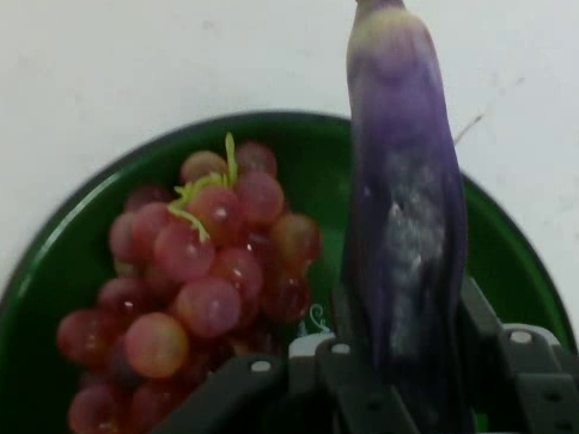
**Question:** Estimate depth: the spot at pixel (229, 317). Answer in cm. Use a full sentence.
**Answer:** The distance from the camera to the spot at pixel (229, 317) is 23.1 cm.

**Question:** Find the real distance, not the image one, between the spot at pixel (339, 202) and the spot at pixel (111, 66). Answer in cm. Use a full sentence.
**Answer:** The spot at pixel (339, 202) and the spot at pixel (111, 66) are 12.1 cm apart.

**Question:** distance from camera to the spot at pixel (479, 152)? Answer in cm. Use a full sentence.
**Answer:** Relative to the camera, the spot at pixel (479, 152) sits at a depth of 32.8 cm.

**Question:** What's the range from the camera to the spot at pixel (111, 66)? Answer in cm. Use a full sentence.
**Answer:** From the lens, the spot at pixel (111, 66) is about 33.0 cm away.

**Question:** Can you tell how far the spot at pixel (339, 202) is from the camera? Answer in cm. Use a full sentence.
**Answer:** The range from the camera to the spot at pixel (339, 202) is 31.0 cm.

